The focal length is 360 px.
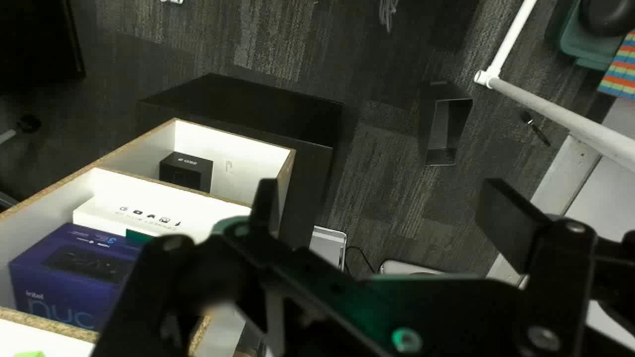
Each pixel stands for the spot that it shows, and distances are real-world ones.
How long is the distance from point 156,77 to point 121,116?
0.19 m

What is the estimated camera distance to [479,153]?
1103mm

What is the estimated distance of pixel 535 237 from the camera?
12.4 centimetres

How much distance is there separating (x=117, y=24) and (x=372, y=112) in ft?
2.60

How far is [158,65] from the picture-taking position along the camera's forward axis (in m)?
1.10

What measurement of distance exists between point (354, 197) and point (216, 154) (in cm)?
54.0

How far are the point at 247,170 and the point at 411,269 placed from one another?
0.74m

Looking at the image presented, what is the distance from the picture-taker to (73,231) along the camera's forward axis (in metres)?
0.52

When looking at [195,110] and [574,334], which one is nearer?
[574,334]

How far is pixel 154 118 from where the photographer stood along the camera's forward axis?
803mm

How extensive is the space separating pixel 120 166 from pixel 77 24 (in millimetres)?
727

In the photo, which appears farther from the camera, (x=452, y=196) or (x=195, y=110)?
(x=452, y=196)

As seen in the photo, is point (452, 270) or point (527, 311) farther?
point (452, 270)

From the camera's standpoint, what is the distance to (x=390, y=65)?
1031mm

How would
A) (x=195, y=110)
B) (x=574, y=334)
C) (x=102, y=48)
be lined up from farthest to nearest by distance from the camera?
(x=102, y=48) → (x=195, y=110) → (x=574, y=334)

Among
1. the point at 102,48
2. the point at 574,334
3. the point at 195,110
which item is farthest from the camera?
the point at 102,48

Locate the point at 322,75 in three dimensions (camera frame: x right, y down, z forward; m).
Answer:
(0.009, -0.307, 1.068)

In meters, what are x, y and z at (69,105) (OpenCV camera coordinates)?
(-0.812, -0.244, 1.185)

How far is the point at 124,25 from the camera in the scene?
1.07 m

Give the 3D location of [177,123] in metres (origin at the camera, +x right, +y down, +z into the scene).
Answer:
(-0.311, -0.125, 0.796)

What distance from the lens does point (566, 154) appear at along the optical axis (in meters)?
1.07

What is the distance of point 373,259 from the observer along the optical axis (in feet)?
4.24

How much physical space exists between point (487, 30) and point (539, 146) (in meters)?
0.38
